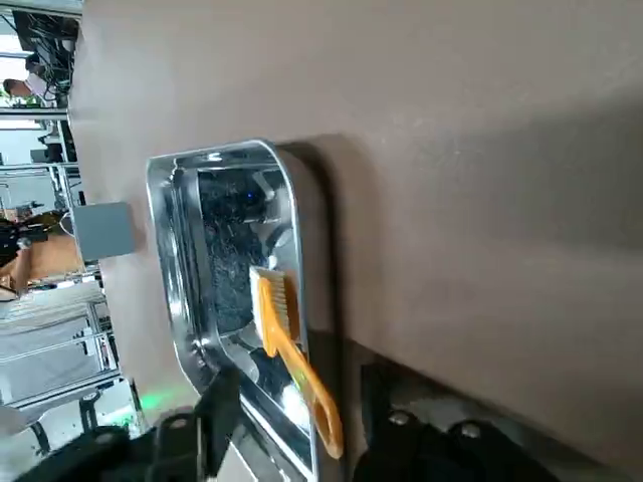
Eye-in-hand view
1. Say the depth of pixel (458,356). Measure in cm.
roughly 12.1 centimeters
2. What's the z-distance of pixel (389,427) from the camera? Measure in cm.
roughly 10.1 centimeters
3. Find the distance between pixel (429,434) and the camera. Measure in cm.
roughly 10.7 centimeters
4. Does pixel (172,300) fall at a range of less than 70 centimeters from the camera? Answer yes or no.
yes
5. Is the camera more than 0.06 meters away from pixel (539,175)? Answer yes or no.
yes
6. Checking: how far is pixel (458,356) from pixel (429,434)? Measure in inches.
roughly 1.0 inches
